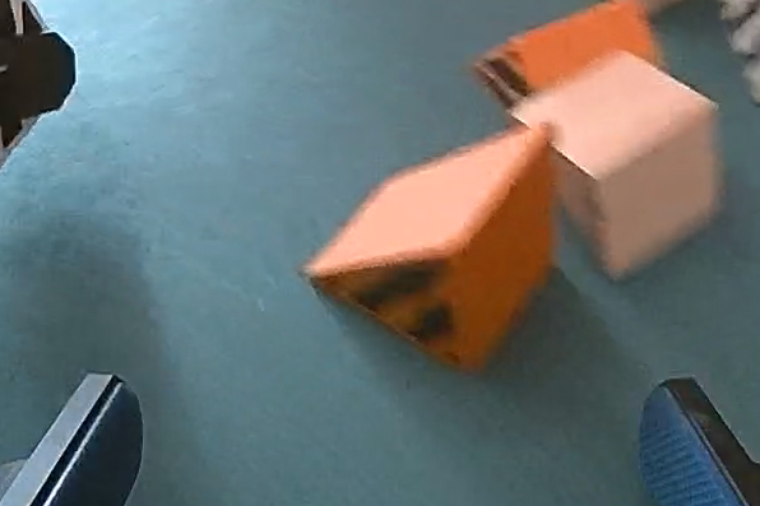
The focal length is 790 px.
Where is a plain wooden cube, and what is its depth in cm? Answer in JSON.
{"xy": [635, 134], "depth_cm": 13.8}
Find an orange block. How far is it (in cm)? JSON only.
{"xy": [444, 255], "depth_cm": 11.8}
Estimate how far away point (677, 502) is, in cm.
9.7
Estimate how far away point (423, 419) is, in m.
0.138
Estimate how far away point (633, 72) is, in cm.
15.1
